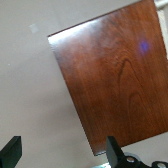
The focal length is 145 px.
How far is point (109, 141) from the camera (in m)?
0.136
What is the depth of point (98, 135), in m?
0.387
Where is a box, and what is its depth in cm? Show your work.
Position in the image: (116, 79)
Edges: (99, 16), (146, 138)
Span in the image = √((146 − 99)² + (138 − 16)²) = 131 px
Physical span ≈ 34.1 cm
Depth = focal length × physical span / span in the image = 145 × 34.1 / 131 = 37.7 cm
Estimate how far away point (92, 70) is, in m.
0.352
